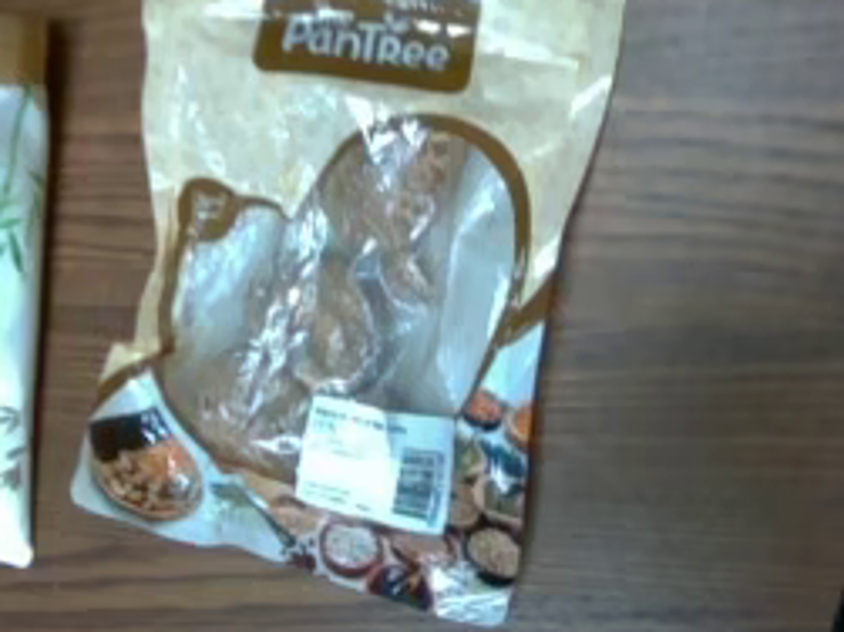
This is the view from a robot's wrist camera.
What's the grasp width for the small white label @ <374, 468> in millimetres? Just the number.
Answer:
45
Measure the straight-line distance from the brown PanTree pouch @ <381, 31> to the small white label @ <374, 468>. Report lengths in millimetres. Just the number.
Answer:
140
How far does the camera sit from the brown PanTree pouch in millimetres? Just the number.
Answer:
351
